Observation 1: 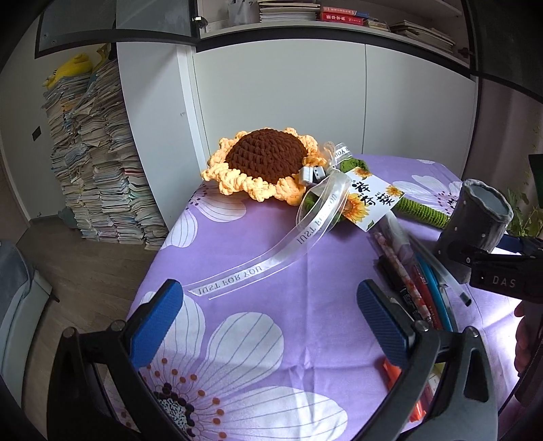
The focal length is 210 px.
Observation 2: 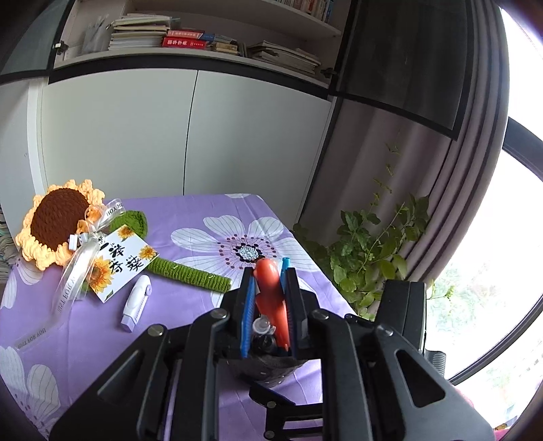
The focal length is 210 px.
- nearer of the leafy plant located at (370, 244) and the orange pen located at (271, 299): The orange pen
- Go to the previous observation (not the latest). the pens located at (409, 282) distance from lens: 168 millimetres
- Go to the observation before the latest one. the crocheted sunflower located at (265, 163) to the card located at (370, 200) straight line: 151 millimetres
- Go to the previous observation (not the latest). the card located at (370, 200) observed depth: 245 millimetres
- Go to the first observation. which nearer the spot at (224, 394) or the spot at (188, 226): The spot at (224, 394)
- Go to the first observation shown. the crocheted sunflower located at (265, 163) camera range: 283 millimetres
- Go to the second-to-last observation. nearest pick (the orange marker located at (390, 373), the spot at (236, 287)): The orange marker located at (390, 373)
